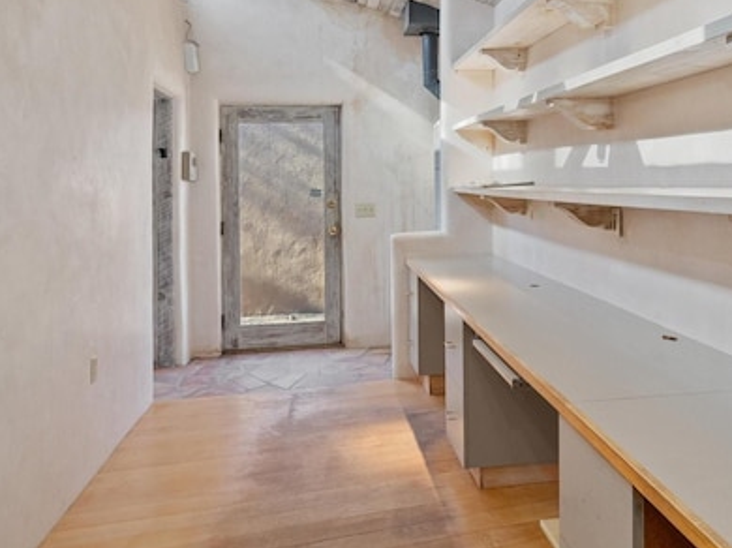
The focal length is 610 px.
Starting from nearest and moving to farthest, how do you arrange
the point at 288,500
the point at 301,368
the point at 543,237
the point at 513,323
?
the point at 513,323 < the point at 288,500 < the point at 543,237 < the point at 301,368

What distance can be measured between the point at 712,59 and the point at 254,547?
2244 mm

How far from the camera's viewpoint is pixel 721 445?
1.18m

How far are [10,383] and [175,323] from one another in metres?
2.71

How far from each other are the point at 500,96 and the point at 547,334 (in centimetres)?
231

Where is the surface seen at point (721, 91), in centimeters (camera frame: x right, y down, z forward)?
(104, -54, 170)

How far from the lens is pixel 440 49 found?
4.37m

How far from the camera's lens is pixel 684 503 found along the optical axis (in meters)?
0.98

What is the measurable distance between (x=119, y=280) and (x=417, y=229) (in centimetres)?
266

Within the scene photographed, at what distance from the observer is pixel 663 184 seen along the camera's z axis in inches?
79.6

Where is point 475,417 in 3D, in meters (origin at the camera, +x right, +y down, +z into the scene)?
(0.48, 0.62, 2.65)

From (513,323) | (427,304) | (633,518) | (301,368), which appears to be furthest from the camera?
(301,368)

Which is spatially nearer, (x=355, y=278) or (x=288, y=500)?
(x=288, y=500)

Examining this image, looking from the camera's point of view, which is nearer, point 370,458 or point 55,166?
point 55,166

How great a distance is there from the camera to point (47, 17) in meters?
2.43

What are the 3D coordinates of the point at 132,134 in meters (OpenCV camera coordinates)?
(-1.29, -0.78, 3.50)

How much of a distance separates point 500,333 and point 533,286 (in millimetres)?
970

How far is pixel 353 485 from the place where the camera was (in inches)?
111

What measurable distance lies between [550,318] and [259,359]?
3.21 meters

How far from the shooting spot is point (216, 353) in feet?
17.0

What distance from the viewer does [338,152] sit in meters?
5.20

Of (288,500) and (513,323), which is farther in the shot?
(288,500)

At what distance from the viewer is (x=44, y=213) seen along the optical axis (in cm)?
243
